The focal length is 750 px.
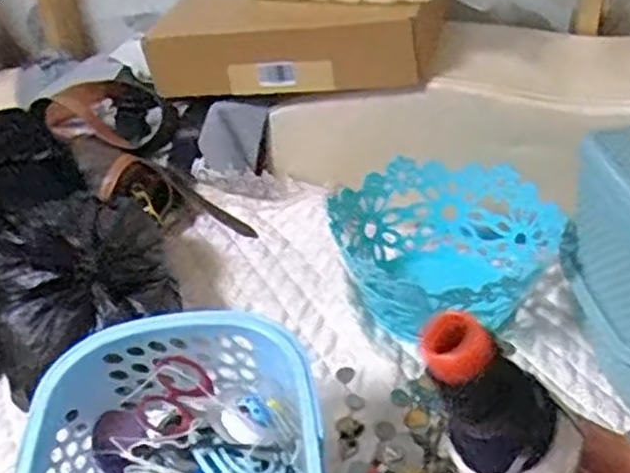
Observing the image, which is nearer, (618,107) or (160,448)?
(160,448)

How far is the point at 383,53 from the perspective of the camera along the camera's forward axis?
0.891 m

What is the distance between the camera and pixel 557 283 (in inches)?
32.85

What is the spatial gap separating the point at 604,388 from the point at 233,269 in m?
0.430

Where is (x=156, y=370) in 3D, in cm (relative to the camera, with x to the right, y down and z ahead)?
(-12.8, 10.9, 61.0)

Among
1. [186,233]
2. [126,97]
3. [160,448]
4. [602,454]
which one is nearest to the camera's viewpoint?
[602,454]

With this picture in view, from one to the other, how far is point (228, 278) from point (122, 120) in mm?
325

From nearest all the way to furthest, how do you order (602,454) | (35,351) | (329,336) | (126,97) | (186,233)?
(602,454), (35,351), (329,336), (186,233), (126,97)

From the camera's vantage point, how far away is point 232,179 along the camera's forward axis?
1.002 meters

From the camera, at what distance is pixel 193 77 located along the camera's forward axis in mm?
985

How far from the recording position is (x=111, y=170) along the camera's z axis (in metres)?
0.917

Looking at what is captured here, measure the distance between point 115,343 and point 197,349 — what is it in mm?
64

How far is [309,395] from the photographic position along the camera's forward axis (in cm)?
53.5

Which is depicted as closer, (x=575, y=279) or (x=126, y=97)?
(x=575, y=279)

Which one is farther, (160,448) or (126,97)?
(126,97)

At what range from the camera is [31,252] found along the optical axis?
0.702 metres

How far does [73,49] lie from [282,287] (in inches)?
29.44

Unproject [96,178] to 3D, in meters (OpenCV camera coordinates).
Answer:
(-0.260, -0.069, 0.900)

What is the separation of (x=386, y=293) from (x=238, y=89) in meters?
0.397

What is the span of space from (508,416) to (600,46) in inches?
33.12

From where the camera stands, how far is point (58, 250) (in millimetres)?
713

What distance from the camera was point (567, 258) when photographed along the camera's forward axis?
77.1 cm

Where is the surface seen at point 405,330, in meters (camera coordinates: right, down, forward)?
(0.092, 0.095, 0.759)
